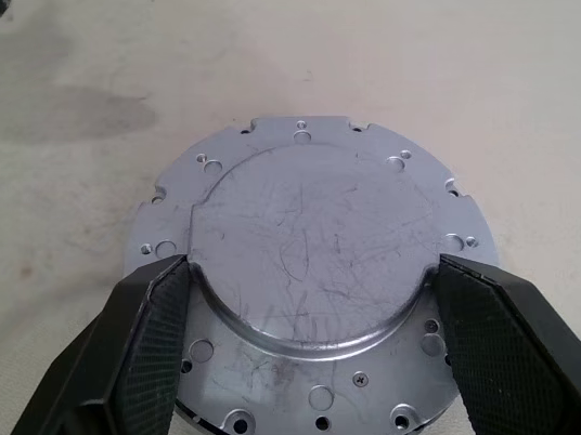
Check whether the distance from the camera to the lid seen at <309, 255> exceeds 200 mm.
Nope

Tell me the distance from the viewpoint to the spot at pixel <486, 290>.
About 78 mm

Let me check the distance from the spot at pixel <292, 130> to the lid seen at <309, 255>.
About 44 mm

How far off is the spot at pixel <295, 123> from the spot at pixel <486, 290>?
About 71 mm

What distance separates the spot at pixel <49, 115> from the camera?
About 172 mm

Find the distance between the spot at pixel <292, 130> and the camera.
About 125 mm

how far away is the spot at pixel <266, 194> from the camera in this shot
About 107 mm

